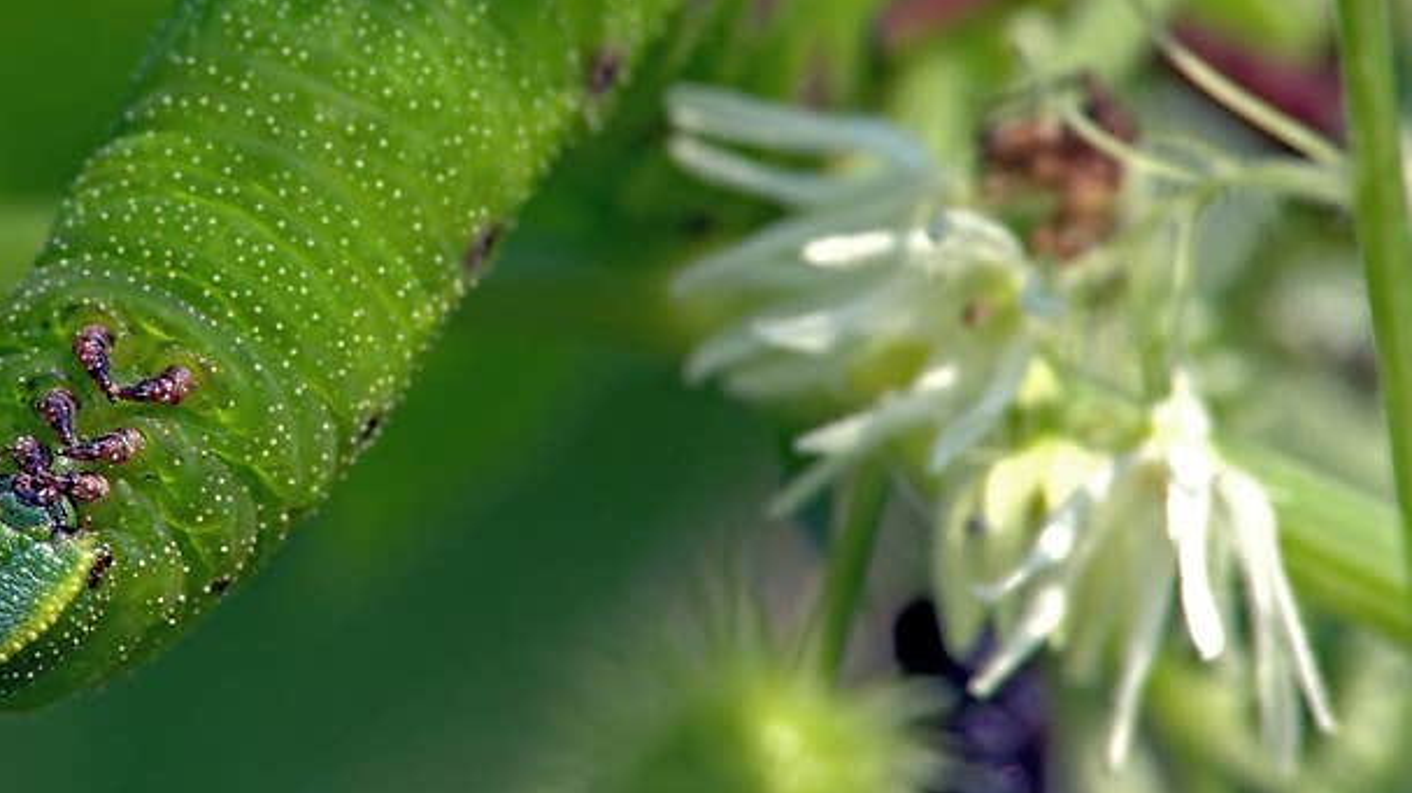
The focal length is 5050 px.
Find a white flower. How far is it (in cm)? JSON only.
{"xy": [854, 287], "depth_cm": 19.1}
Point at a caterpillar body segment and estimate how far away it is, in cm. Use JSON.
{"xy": [324, 161], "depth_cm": 16.6}
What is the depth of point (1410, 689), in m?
0.233
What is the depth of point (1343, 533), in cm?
18.8
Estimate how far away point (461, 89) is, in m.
0.172
